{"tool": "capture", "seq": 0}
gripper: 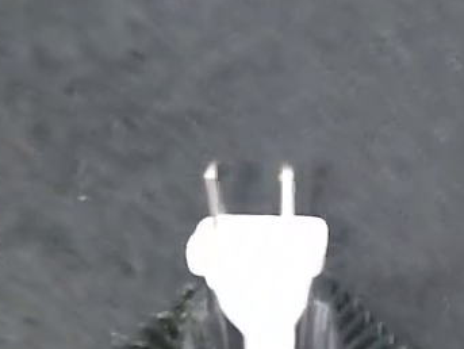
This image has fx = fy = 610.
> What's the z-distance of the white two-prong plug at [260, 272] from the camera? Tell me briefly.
Approximately 11.1 centimeters.
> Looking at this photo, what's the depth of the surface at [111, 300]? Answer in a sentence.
It's 12.3 centimeters away.
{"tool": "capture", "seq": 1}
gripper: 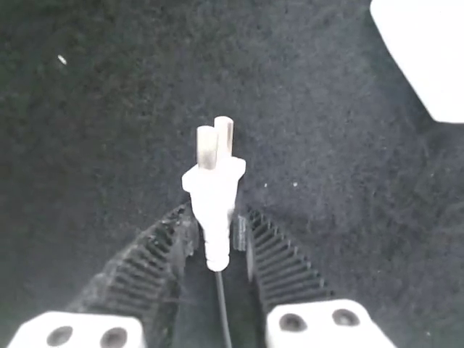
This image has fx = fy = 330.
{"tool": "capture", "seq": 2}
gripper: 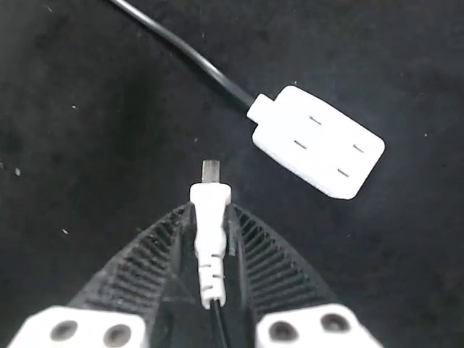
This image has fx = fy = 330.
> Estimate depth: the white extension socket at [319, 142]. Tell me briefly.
Estimated at 13.5 centimeters.
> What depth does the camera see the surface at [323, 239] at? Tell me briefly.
Looks like 15.6 centimeters.
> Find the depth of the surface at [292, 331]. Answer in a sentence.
I'd say 7.5 centimeters.
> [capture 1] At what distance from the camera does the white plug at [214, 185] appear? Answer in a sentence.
Its depth is about 10.9 centimeters.
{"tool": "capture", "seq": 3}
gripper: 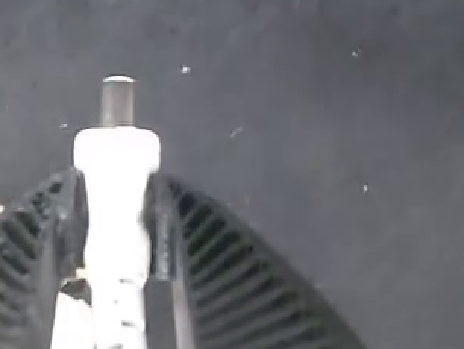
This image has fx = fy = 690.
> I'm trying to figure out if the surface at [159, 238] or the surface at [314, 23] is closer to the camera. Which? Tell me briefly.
Looks like the surface at [159, 238].
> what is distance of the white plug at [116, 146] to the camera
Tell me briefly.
Close to 12.8 centimeters.
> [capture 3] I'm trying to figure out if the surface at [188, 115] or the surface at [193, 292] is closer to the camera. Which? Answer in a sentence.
The surface at [193, 292] is closest.
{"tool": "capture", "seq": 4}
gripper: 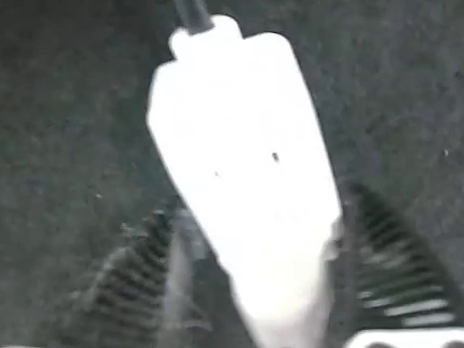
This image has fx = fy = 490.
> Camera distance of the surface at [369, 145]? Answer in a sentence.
It's about 12.1 centimeters away.
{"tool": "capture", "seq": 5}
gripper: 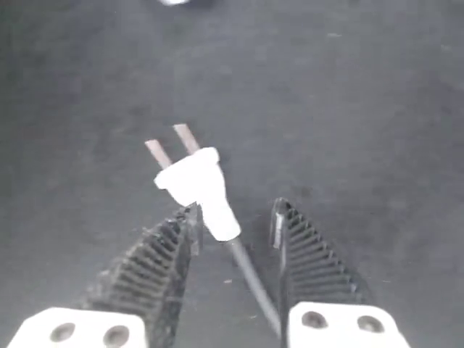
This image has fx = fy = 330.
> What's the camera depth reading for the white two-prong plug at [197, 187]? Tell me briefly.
Close to 13.5 centimeters.
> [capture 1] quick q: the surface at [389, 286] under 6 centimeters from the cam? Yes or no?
No.
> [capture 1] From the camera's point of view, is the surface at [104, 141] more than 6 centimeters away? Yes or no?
Yes.
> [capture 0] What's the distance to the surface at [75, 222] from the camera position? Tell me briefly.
Roughly 11.7 centimeters.
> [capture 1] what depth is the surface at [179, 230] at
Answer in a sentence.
It's 10.7 centimeters away.
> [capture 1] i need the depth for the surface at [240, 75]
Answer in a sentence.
It's about 11.0 centimeters away.
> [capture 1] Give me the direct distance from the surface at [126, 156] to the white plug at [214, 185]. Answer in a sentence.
They're about 3.3 centimeters apart.
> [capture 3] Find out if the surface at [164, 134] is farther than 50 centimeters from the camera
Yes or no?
No.
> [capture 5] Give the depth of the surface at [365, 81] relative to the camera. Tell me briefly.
About 12.9 centimeters from the camera.
